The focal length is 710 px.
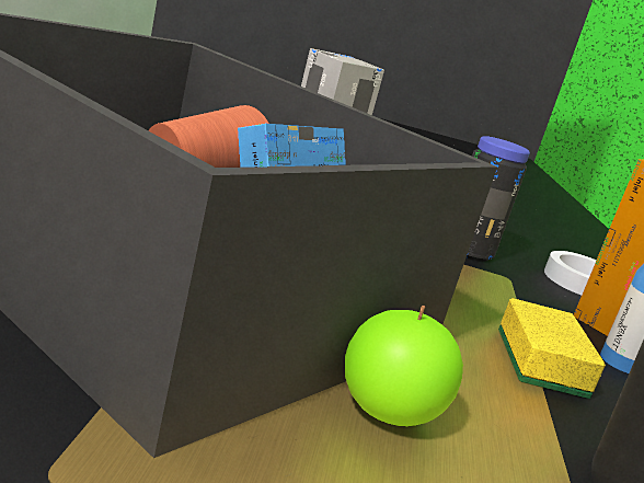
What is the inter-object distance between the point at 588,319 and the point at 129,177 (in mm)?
569

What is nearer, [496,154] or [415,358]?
[415,358]

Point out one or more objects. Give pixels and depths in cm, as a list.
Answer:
- sponge (550, 348): 59.3 cm
- box (640, 232): 72.6 cm

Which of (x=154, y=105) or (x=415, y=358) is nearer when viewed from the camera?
(x=415, y=358)

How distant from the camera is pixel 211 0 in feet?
5.496

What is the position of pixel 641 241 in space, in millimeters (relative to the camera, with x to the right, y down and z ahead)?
(335, 0, 726)

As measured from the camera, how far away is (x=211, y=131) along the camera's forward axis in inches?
22.01

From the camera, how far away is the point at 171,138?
545mm

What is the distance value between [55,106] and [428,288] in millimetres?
307

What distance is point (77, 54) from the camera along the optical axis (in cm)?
69.5

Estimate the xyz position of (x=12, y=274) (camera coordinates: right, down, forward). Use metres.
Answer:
(-0.210, 0.023, 0.491)

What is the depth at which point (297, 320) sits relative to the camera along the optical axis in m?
0.451

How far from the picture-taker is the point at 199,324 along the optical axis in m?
0.385

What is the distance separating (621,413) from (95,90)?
1.866 feet

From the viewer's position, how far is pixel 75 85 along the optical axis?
706 millimetres

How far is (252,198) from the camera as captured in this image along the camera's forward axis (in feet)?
1.226

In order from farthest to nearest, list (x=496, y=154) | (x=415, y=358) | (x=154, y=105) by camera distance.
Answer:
(x=496, y=154)
(x=154, y=105)
(x=415, y=358)

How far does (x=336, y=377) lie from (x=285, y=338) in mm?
86
